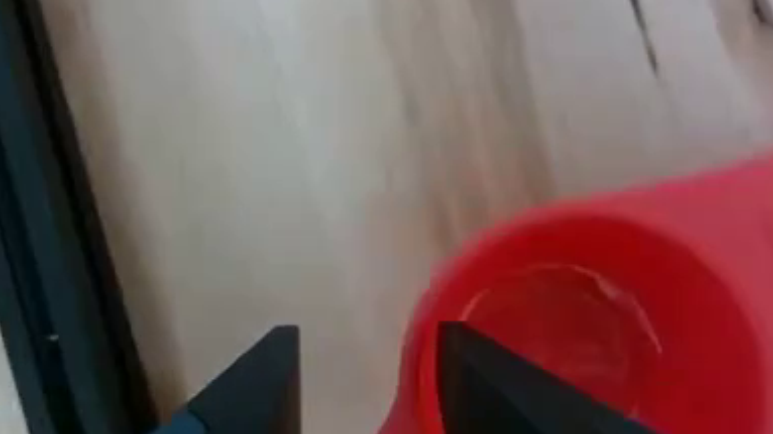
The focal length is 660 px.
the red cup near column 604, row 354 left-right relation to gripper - Right.
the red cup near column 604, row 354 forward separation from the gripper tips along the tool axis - 0.5 inches.
